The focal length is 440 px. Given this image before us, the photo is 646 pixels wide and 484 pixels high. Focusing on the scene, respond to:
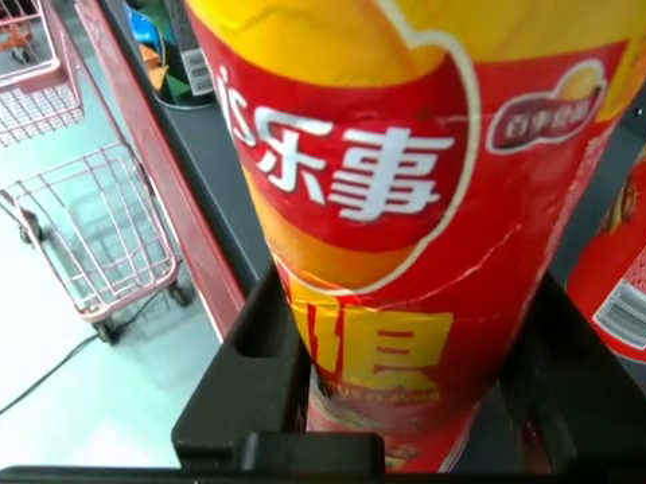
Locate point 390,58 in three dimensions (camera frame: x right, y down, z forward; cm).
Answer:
(0.6, -1.7, 4.1)

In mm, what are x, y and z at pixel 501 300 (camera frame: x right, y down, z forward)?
(27, 9, 66)

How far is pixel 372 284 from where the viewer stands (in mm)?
63

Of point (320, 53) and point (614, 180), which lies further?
point (614, 180)

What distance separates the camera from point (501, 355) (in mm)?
82

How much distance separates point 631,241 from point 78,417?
129.2 centimetres

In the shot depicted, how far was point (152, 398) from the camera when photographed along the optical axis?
1154mm

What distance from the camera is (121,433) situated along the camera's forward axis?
43.74 inches

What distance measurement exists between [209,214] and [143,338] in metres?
1.103

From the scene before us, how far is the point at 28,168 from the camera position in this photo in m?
1.676

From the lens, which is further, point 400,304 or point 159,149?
point 159,149

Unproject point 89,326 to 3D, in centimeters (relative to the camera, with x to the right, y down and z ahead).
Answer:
(-64.4, 23.4, 129.5)

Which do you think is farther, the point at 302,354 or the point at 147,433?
the point at 147,433

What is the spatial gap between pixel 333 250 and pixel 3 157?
204.5 centimetres

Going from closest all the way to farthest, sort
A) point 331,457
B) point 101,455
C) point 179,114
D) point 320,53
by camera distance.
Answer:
point 320,53 → point 331,457 → point 179,114 → point 101,455

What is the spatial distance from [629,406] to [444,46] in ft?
0.216

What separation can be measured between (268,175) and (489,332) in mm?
44

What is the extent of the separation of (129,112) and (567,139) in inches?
15.44

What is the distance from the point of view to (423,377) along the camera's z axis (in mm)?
79

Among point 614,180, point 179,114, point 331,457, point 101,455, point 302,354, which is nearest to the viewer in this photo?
point 331,457

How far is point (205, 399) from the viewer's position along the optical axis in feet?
0.250

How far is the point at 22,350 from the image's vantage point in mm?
1279

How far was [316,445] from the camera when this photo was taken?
66 mm
